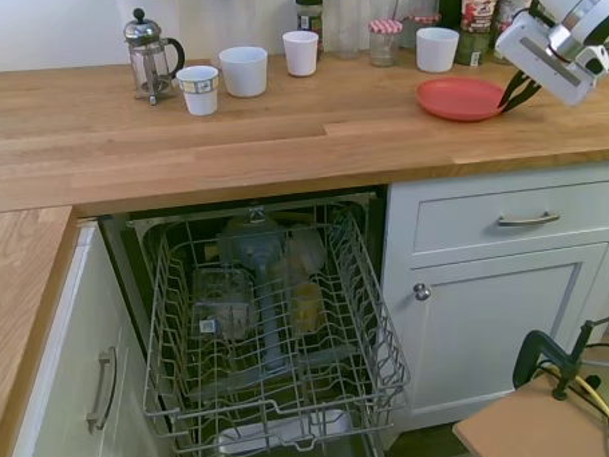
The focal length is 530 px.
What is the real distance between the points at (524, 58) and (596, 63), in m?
0.123
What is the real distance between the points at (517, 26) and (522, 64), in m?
0.074
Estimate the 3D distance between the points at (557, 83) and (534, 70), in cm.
4.9
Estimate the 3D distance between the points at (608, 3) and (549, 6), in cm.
8.6
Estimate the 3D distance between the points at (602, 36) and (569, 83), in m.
0.177
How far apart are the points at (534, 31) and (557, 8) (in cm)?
12.3
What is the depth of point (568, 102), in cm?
100.0
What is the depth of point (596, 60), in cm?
91.7
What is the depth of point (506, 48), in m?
0.977
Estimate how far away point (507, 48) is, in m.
0.976
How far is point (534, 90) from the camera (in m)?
1.016
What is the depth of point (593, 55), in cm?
91.2
